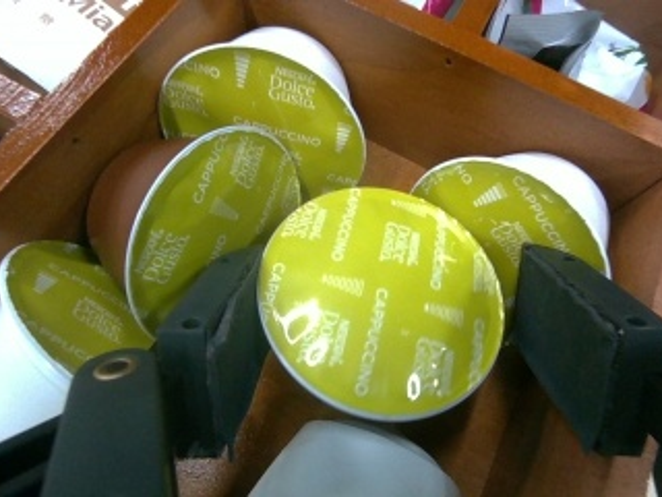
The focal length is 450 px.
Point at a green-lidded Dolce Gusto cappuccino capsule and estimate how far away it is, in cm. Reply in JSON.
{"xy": [381, 295], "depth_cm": 7.9}
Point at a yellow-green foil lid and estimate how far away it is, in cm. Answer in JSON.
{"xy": [222, 195], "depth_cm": 9.6}
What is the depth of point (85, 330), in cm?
8.5
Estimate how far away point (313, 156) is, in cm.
11.6
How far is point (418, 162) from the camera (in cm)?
14.8
